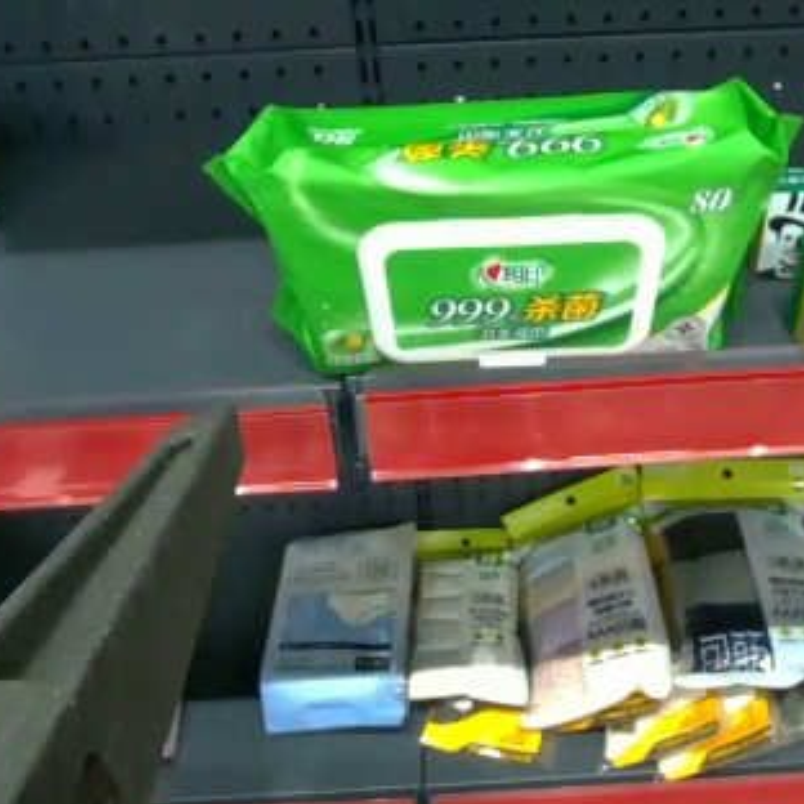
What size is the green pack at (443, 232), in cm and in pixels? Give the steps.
Actual span ≈ 18.6 cm
Opposite edges: (270, 242), (762, 214)
Span in the image = √((762 - 270)² + (242 - 214)²) = 493 px
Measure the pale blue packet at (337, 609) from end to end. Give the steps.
Actual span ≈ 18.1 cm
Opposite edges: (331, 728), (341, 535)
Span in the image = √((341 - 331)² + (728 - 535)²) = 193 px
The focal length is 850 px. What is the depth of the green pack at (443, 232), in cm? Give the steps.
Depth = focal length · actual span / span in the image = 850 · 18.6 / 493 = 32.1 cm
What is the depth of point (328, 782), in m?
0.688
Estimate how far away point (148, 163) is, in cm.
57.6
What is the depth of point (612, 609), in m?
0.693
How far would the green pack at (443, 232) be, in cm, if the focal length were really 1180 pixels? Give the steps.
Depth = focal length · actual span / span in the image = 1180 · 18.6 / 493 = 44.5 cm
